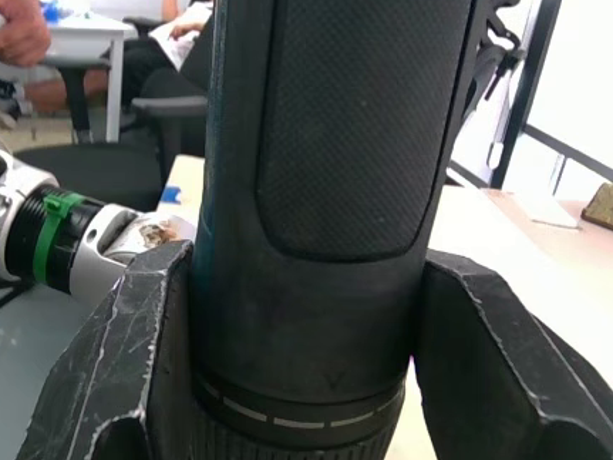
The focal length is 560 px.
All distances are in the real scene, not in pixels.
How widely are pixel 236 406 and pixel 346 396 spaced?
17 millimetres

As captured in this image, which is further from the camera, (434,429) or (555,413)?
(434,429)

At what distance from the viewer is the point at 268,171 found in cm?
7.1

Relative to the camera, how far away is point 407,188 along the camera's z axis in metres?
0.075

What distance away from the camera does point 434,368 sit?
8.8 centimetres

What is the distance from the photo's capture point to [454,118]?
75mm

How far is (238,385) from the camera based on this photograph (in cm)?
8.5

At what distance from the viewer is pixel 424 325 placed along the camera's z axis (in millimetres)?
92

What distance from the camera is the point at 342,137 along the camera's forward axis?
6.9 centimetres

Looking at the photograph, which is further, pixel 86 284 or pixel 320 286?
pixel 86 284

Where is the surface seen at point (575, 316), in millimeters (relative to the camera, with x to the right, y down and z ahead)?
(224, 72, 488)

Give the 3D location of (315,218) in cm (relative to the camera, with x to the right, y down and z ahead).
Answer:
(0.1, -0.2, 7.3)

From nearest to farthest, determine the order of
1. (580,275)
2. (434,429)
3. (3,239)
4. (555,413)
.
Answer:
(555,413) < (434,429) < (3,239) < (580,275)

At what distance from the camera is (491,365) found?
70mm

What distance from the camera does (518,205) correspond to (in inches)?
29.64

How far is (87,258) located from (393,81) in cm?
25.8

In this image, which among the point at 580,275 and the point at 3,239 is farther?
the point at 580,275

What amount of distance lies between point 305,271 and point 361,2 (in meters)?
0.035

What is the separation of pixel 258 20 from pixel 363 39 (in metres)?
0.013

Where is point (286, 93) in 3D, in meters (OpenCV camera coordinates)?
(-0.003, -0.017, 0.067)

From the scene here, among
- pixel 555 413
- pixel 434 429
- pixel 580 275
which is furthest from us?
pixel 580 275

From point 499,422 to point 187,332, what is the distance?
4.6 centimetres
